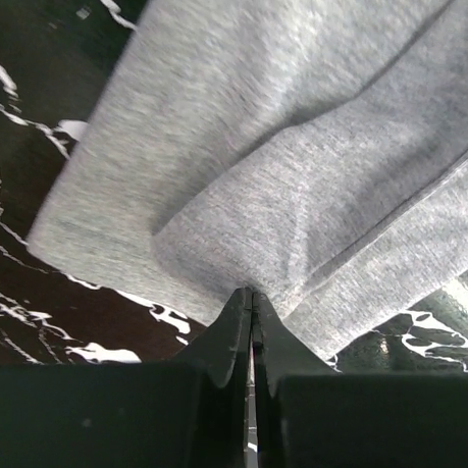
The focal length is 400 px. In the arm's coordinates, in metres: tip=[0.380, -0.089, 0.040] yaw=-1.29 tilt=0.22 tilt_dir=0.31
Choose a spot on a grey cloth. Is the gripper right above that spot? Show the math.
Grey cloth: pixel (330, 155)
Where the gripper would land: (253, 296)
Gap right in the image ≈ 0.024 m
Gap up in the image ≈ 0.052 m
Image right, in the arm's axes = (cos(yaw), sin(yaw)) = (cos(-1.29), sin(-1.29)) = (0.277, -0.961)
Image up, in the arm's axes = (-sin(yaw), cos(yaw)) = (0.961, 0.277)
Move = gap right * image right + gap up * image up = 0.024 * (0.277, -0.961) + 0.052 * (0.961, 0.277) = (0.057, -0.009) m
Target = tip + move = (0.380, -0.089) + (0.057, -0.009) = (0.437, -0.098) m
Length of the move = sqrt(0.057^2 + (-0.009)^2) = 0.058 m
Lined up (within 0.02 m)? 0.058 >= 0.02, so no
